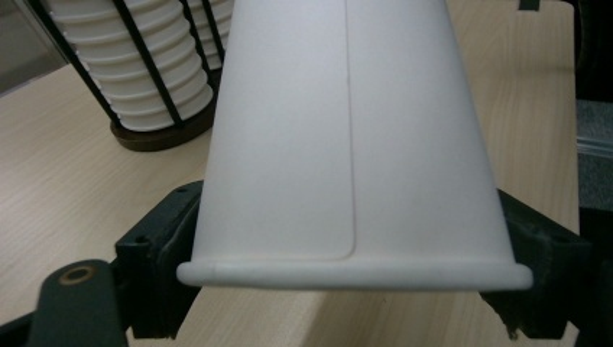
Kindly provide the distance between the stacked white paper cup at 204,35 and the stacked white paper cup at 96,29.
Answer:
About 111 mm.
